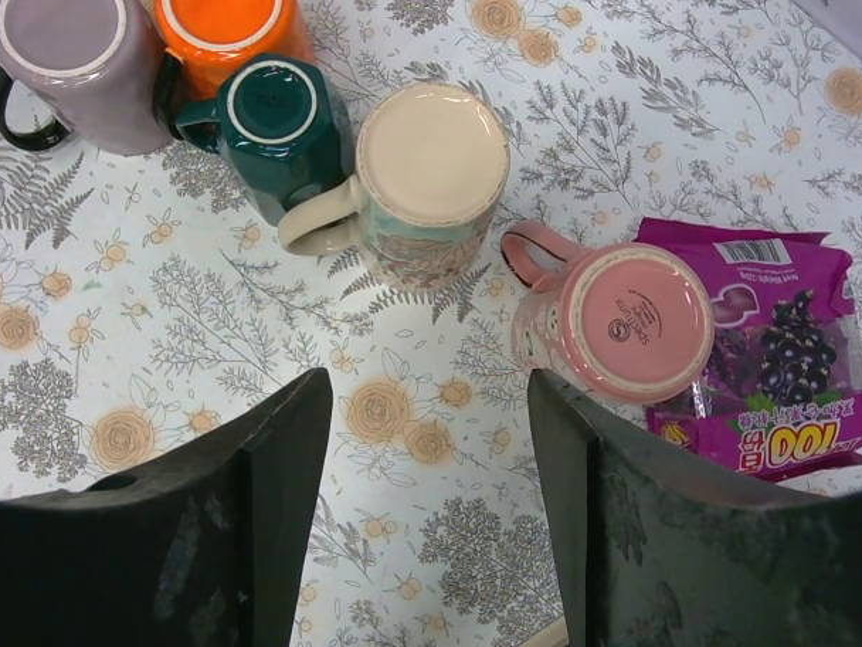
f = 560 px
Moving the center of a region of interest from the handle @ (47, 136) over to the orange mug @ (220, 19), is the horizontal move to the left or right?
right
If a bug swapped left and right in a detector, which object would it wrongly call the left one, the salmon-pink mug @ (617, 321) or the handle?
the salmon-pink mug
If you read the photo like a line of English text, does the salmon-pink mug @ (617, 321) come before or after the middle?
after
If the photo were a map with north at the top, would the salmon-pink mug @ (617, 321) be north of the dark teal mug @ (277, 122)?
no
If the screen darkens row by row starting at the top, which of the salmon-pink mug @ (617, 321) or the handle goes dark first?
the handle
